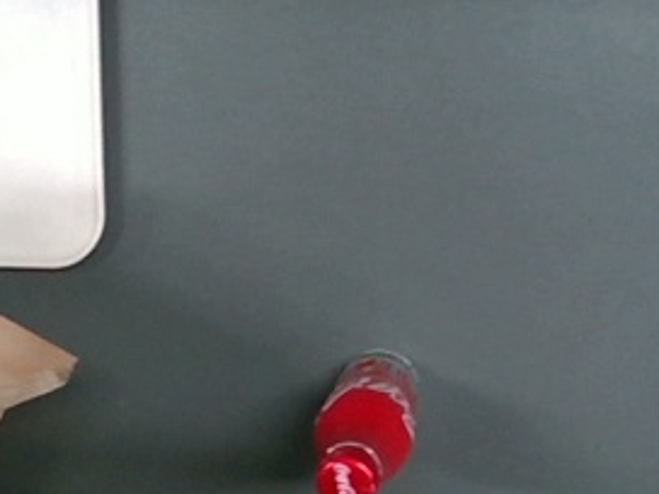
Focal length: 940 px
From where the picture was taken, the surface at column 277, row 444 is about 0.614 m away.
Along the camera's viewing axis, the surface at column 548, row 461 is 0.593 m out.
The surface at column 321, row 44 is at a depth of 0.593 m.
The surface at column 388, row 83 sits 0.590 m from the camera.
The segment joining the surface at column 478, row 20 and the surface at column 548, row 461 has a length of 0.282 m.
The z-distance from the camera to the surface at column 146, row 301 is 0.618 m.
